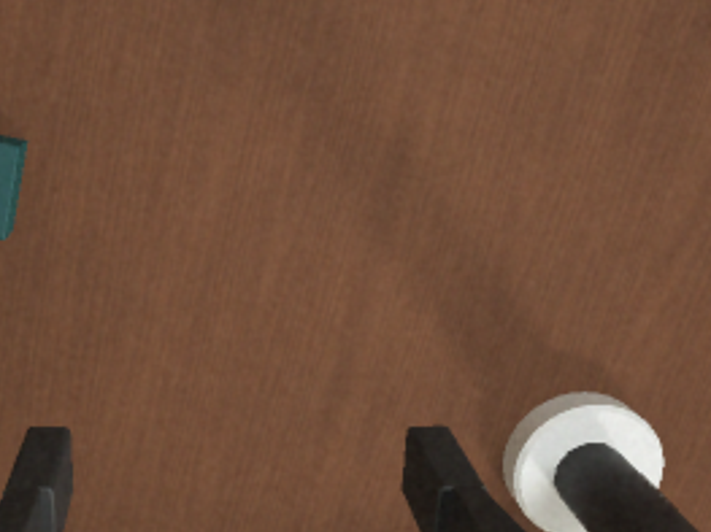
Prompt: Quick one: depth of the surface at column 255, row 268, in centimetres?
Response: Depth: 46 cm.

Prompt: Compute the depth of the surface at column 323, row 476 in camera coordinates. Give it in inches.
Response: 20 in from the camera.

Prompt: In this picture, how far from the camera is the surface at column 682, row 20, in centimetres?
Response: Somewhere near 47 cm.

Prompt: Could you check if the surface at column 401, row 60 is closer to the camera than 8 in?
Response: no

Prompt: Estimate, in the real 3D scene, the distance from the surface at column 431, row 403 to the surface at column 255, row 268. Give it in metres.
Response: Roughly 0.14 m.

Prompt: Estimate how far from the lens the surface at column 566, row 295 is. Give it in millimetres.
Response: Looks like 506 mm.

